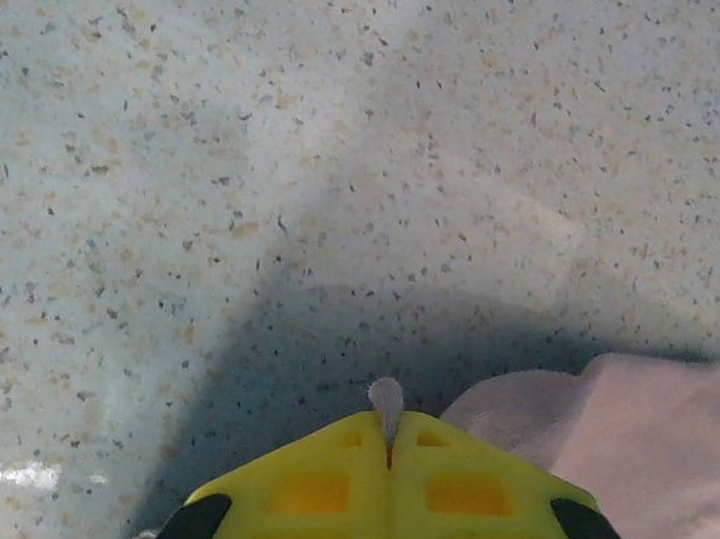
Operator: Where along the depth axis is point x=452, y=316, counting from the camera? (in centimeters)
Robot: Seen from the camera, point x=452, y=316 lies at a depth of 17.1 cm.
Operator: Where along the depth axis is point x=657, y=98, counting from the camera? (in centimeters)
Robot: Seen from the camera, point x=657, y=98 lies at a depth of 17.9 cm.
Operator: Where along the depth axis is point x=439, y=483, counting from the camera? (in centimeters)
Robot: Seen from the camera, point x=439, y=483 lies at a depth of 6.9 cm.
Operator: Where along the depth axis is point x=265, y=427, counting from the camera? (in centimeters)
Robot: Seen from the camera, point x=265, y=427 lies at a depth of 15.9 cm.
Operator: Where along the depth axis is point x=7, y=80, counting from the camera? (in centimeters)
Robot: Seen from the camera, point x=7, y=80 lies at a depth of 12.1 cm.
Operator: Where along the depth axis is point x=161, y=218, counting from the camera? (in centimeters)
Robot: Seen from the camera, point x=161, y=218 lies at a depth of 13.7 cm.
